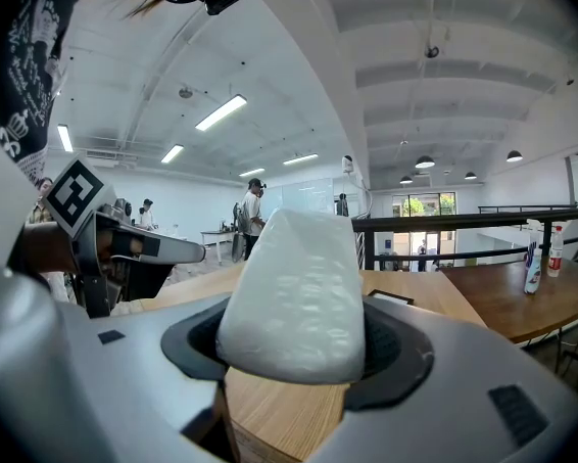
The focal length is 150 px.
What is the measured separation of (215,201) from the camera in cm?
573.3

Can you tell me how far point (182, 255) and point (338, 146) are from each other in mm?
5861

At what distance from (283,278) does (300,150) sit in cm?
605.8

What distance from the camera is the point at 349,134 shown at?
6.129ft

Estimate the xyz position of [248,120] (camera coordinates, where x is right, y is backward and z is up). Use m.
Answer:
(-1.088, -3.427, 2.900)

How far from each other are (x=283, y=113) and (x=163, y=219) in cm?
486.0

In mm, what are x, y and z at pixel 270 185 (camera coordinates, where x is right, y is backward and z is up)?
(-787, -6171, 1890)

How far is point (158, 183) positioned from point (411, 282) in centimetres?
632.7

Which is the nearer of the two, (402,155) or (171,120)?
(171,120)

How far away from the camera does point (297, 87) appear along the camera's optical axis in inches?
94.22

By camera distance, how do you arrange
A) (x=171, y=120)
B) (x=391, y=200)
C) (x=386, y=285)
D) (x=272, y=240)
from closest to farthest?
1. (x=272, y=240)
2. (x=386, y=285)
3. (x=171, y=120)
4. (x=391, y=200)

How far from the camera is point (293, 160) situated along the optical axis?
467.1cm

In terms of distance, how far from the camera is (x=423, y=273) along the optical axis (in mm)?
583

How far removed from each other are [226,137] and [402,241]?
303.56 inches

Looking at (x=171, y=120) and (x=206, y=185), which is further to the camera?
(x=206, y=185)

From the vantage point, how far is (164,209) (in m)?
4.359

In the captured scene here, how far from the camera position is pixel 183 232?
4.838 meters

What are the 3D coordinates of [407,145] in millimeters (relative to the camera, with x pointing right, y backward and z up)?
(3993, -3922, 2834)

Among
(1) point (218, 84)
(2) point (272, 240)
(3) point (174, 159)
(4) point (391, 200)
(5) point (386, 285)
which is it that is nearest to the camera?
(2) point (272, 240)

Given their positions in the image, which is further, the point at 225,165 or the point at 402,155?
the point at 225,165

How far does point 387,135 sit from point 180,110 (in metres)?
5.648

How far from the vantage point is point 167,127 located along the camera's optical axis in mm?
2981

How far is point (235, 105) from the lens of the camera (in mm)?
1844
